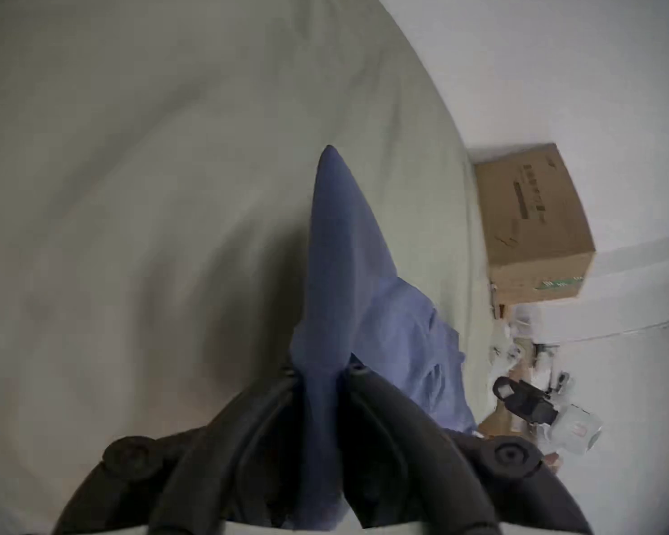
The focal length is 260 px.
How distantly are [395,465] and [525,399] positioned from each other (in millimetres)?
396

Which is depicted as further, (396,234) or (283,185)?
(396,234)

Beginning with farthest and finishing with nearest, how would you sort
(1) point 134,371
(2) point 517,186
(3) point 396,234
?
(2) point 517,186 → (3) point 396,234 → (1) point 134,371

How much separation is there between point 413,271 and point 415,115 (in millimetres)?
344

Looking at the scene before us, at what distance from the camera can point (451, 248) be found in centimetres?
46.8

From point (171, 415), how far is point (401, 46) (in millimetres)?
893

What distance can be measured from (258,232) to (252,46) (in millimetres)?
160

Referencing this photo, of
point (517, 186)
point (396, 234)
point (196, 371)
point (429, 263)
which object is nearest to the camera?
point (196, 371)

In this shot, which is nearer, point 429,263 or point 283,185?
point 283,185

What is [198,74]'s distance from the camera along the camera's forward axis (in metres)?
0.115

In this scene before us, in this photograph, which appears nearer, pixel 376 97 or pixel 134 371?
pixel 134 371

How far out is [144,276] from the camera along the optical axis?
9.5 cm

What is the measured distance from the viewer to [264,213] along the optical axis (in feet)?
0.497

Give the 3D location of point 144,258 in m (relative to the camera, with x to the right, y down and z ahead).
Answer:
(-0.087, -0.002, 0.096)

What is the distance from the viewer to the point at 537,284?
0.968m

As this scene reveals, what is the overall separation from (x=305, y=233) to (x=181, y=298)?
95 mm

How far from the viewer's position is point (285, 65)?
0.175 metres

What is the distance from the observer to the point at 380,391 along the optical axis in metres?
0.077

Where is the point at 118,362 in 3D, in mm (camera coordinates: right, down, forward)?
(-94, 44, 81)

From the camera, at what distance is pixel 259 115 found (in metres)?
0.152

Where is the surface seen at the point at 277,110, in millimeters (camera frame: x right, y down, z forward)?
(-42, -118, 166)

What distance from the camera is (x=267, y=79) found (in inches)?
6.27

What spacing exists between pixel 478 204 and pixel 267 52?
1114mm
